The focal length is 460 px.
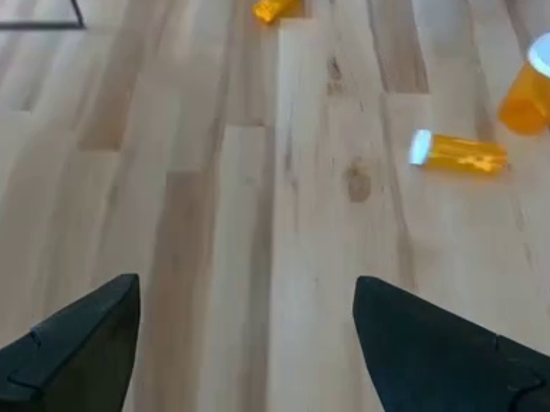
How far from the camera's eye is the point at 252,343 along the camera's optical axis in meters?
0.310

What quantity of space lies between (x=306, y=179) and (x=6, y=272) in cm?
24.6

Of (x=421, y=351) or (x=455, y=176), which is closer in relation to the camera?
(x=421, y=351)

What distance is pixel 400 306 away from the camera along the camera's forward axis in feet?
0.299

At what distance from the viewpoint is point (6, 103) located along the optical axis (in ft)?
1.358

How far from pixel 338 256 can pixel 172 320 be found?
12.9 centimetres

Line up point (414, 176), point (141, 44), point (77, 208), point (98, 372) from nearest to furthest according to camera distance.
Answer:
point (98, 372)
point (77, 208)
point (414, 176)
point (141, 44)

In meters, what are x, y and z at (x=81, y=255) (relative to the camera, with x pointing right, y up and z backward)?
(-0.148, -0.038, -0.337)

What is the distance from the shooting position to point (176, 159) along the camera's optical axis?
1.266 feet

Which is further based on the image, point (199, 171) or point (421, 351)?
point (199, 171)

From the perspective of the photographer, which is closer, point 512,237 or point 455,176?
point 512,237

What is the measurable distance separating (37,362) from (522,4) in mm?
567

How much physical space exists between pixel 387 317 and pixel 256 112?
34.0cm

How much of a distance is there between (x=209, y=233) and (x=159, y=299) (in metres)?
0.063

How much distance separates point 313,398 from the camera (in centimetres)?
29.4

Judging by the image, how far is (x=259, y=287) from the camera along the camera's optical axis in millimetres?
331

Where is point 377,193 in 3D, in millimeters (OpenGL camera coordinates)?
(78, 9, -375)

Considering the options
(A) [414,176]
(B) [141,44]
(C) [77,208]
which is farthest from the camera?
(B) [141,44]

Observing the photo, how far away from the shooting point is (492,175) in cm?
38.8

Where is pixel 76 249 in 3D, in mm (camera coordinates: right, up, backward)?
(-154, -34, -339)

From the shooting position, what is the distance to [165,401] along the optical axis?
0.943 feet

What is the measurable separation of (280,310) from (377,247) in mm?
87

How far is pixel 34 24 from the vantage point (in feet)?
1.555
